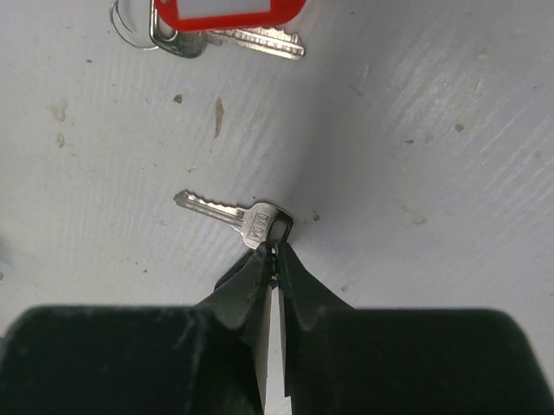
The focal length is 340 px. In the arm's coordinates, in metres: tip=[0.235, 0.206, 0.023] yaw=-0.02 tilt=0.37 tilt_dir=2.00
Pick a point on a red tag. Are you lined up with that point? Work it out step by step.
Red tag: at (183, 15)
Spot straight below the gripper: (277, 241)
Error right in the picture: about -0.029 m
Error up in the picture: about 0.091 m
Picture right, in the arm's axes = (cos(yaw), sin(yaw)) = (cos(-0.02), sin(-0.02)) = (1.000, -0.020)
Picture up, in the arm's axes = (-sin(yaw), cos(yaw)) = (0.020, 1.000)
Move = error right * picture right + error up * picture up = -0.029 * (1.000, -0.020) + 0.091 * (0.020, 1.000) = (-0.027, 0.092) m
New position = tip + move = (0.235, 0.206) + (-0.027, 0.092) = (0.208, 0.298) m
Distance to move = sqrt((-0.027)^2 + 0.092^2) = 0.096 m
Lined up (within 0.02 m)? 0.096 >= 0.02, so no
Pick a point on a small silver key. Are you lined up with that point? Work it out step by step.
Small silver key: at (253, 222)
Spot straight below the gripper: (277, 241)
Error right in the picture: about -0.011 m
Error up in the picture: about 0.010 m
Picture right, in the arm's axes = (cos(yaw), sin(yaw)) = (cos(-0.02), sin(-0.02)) = (1.000, -0.020)
Picture up, in the arm's axes = (-sin(yaw), cos(yaw)) = (0.020, 1.000)
Move = error right * picture right + error up * picture up = -0.011 * (1.000, -0.020) + 0.010 * (0.020, 1.000) = (-0.011, 0.010) m
New position = tip + move = (0.235, 0.206) + (-0.011, 0.010) = (0.224, 0.216) m
Distance to move = sqrt((-0.011)^2 + 0.010^2) = 0.015 m
Lined up (within 0.02 m)? 0.015 < 0.02, so yes
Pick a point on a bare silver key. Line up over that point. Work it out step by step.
Bare silver key: at (272, 41)
Spot straight below the gripper: (277, 241)
Error right in the picture: about -0.001 m
Error up in the picture: about 0.083 m
Picture right, in the arm's axes = (cos(yaw), sin(yaw)) = (cos(-0.02), sin(-0.02)) = (1.000, -0.020)
Picture up, in the arm's axes = (-sin(yaw), cos(yaw)) = (0.020, 1.000)
Move = error right * picture right + error up * picture up = -0.001 * (1.000, -0.020) + 0.083 * (0.020, 1.000) = (0.001, 0.083) m
New position = tip + move = (0.235, 0.206) + (0.001, 0.083) = (0.236, 0.289) m
Distance to move = sqrt(0.001^2 + 0.083^2) = 0.083 m
Lined up before moving (within 0.02 m)? 0.083 >= 0.02, so no
